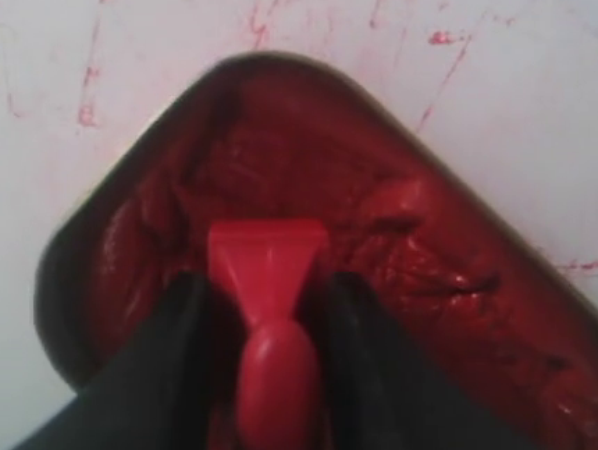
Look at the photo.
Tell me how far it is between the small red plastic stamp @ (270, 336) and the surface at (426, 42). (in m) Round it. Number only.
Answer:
0.08
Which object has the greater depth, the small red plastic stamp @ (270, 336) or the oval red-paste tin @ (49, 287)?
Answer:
oval red-paste tin
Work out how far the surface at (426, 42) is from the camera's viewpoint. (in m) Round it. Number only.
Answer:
0.15
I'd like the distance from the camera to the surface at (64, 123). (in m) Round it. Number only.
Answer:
0.15
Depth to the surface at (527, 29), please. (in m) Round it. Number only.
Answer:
0.15
